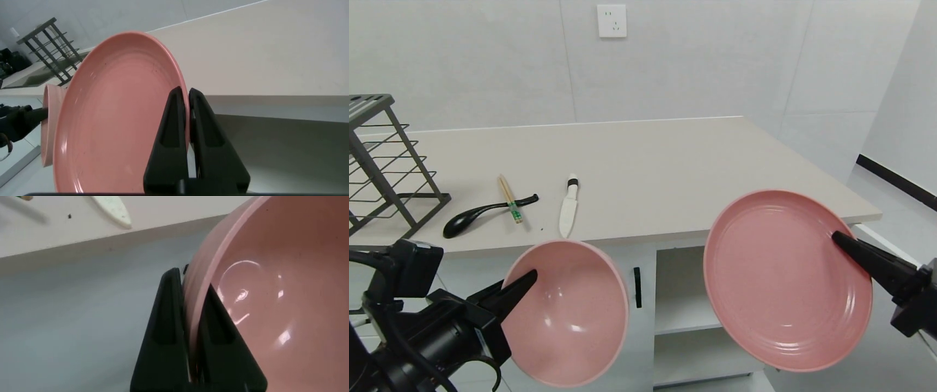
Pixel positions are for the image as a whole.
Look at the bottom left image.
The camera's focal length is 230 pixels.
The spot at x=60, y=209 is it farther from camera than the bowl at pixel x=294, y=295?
yep
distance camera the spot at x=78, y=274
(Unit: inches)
The spot at x=78, y=274 sits about 9.4 in away.
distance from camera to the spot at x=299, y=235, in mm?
The depth is 145 mm.
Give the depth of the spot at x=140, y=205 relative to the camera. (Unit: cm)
Approximately 25.0 cm.
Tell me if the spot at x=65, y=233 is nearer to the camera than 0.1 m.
nope
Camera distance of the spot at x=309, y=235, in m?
That's 0.143 m.
